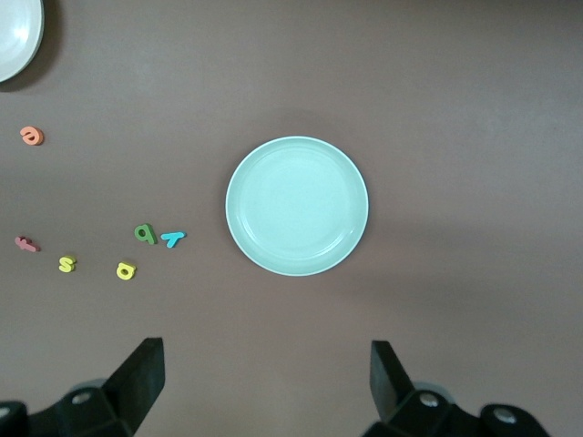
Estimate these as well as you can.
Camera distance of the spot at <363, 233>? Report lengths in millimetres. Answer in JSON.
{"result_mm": 520}
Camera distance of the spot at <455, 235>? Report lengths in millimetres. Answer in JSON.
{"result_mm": 515}
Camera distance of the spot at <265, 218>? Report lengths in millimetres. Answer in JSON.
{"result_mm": 514}
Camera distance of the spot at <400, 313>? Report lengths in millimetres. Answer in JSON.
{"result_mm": 545}
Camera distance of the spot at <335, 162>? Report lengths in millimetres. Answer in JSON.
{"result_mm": 483}
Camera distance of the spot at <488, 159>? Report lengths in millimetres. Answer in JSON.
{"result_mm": 491}
